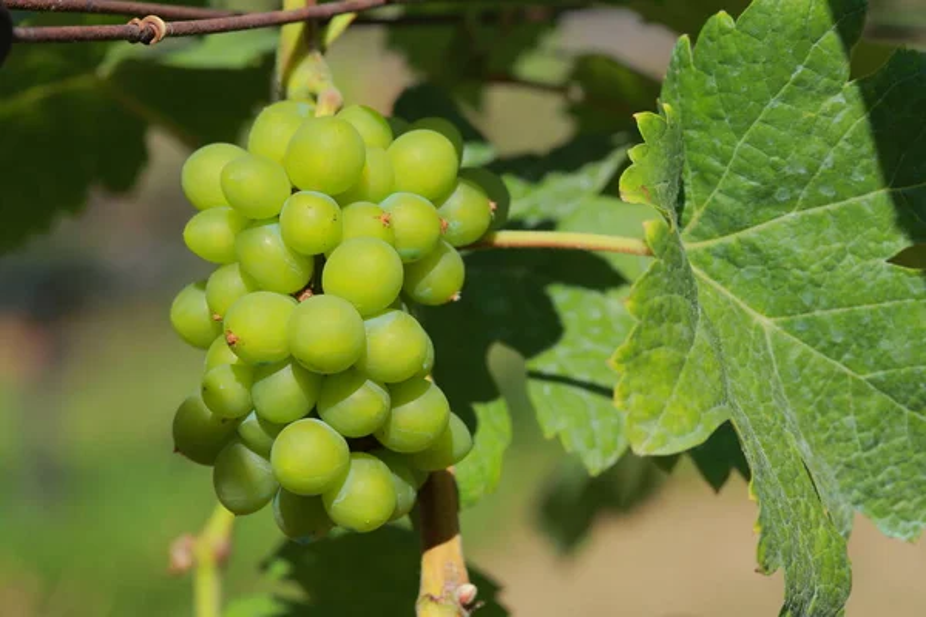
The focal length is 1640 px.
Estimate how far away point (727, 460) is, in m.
0.484
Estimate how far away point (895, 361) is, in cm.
42.5
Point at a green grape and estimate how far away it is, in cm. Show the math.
Location: (361, 495)
Edges: (348, 528), (377, 458)
Size in the image = √((377 - 348)² + (528 - 458)²) = 76 px
Physical size ≈ 1.7 cm
Distance = focal length · physical size / size in the image = 1640 · 1.7 / 76 = 36.7 cm
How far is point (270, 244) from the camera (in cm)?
37.7
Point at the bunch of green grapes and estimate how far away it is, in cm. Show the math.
Location: (326, 313)
Edges: (298, 536), (351, 107)
Size in the image = √((351 - 298)² + (536 - 107)²) = 432 px
Physical size ≈ 10.0 cm
Distance = focal length · physical size / size in the image = 1640 · 10.0 / 432 = 38.0 cm
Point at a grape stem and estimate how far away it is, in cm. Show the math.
Location: (564, 242)
Edges: (463, 247), (648, 247)
Size in the image = 648 - 463 = 185 px
Physical size ≈ 4.7 cm
Distance = focal length · physical size / size in the image = 1640 · 4.7 / 185 = 41.7 cm
